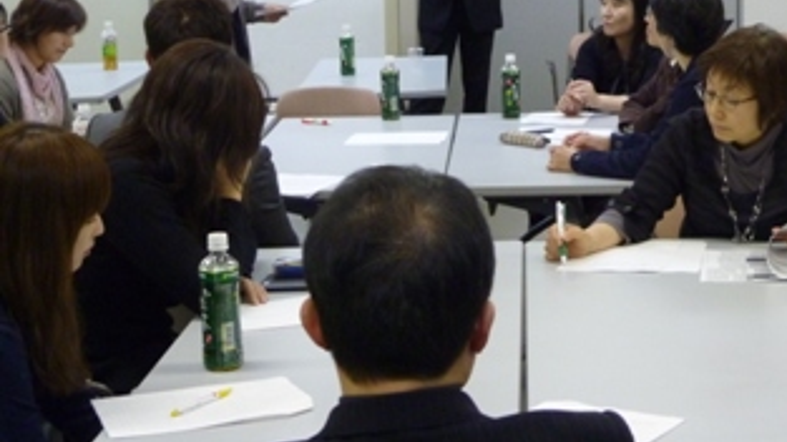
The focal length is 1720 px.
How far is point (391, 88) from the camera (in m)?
5.788
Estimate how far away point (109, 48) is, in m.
7.571
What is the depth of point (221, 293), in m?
2.659
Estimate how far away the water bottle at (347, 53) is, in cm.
734.7
